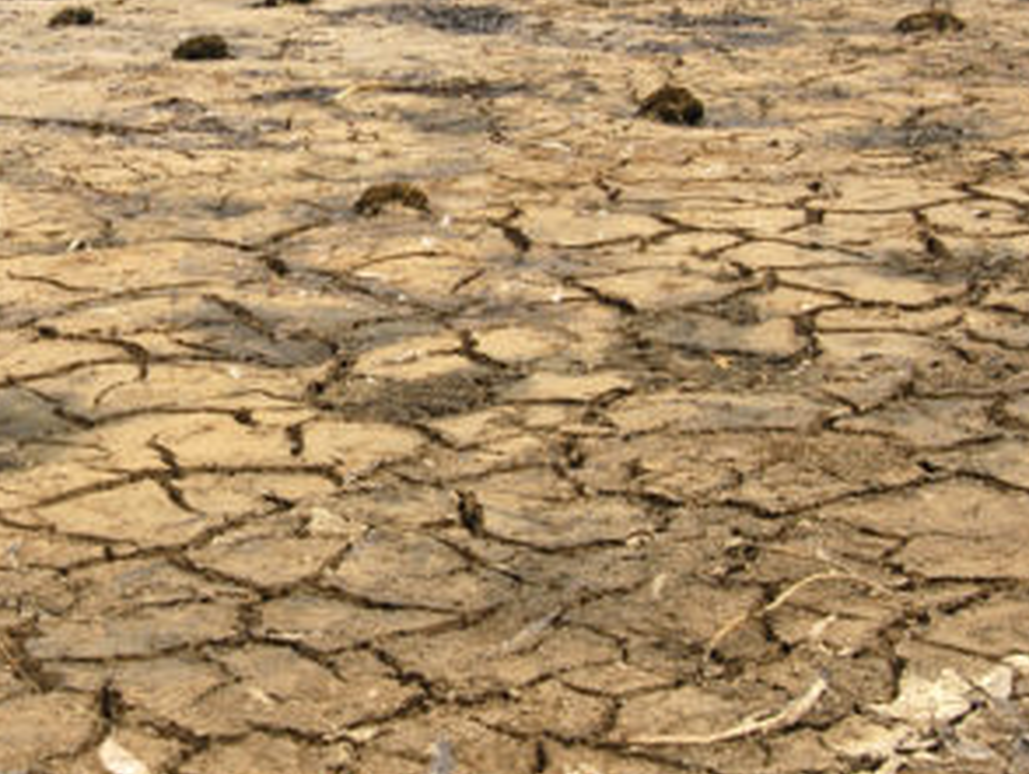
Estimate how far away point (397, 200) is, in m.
4.973
